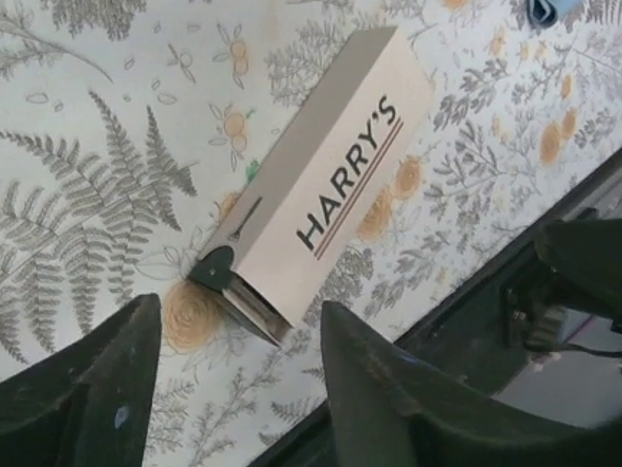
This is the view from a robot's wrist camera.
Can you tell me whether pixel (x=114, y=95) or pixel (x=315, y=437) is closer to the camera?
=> pixel (x=114, y=95)
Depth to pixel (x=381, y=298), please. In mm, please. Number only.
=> 404
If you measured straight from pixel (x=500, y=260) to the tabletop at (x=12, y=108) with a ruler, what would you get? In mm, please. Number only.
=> 433
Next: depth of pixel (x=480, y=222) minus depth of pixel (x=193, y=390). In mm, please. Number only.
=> 190
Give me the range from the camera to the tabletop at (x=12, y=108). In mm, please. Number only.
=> 205
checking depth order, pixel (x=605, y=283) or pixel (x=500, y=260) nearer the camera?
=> pixel (x=605, y=283)
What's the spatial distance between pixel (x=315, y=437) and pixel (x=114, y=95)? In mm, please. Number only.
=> 261
